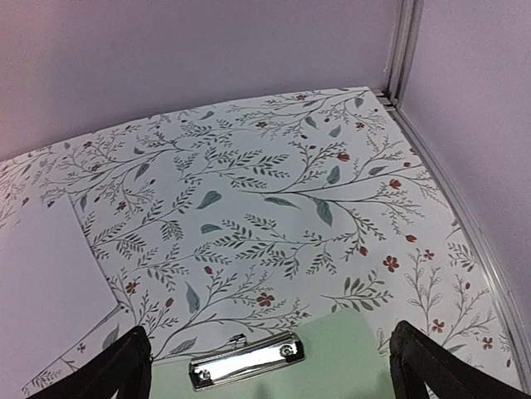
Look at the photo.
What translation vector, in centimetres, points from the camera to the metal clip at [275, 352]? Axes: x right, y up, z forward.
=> 0.8, -13.0, 21.5
